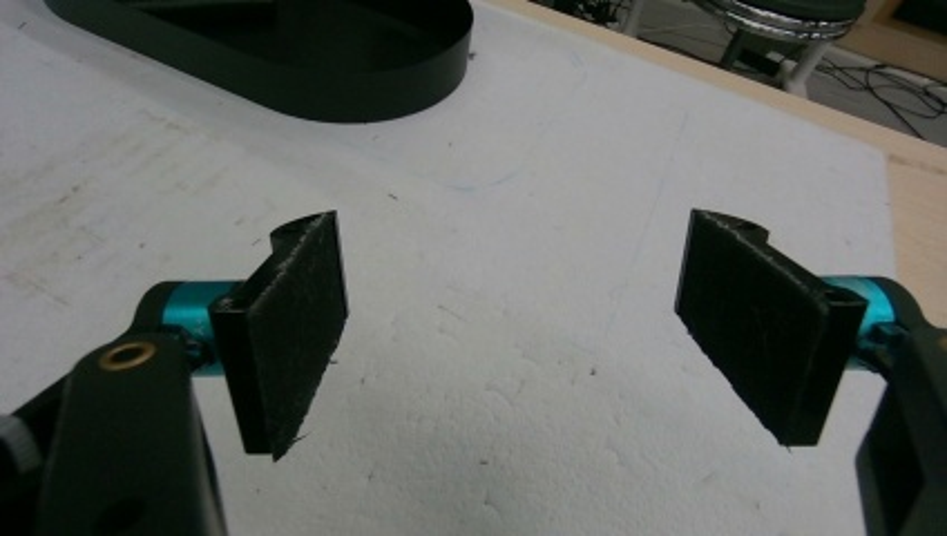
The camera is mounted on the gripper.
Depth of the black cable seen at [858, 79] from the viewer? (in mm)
1787

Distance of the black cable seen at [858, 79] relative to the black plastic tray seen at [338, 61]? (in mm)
2197

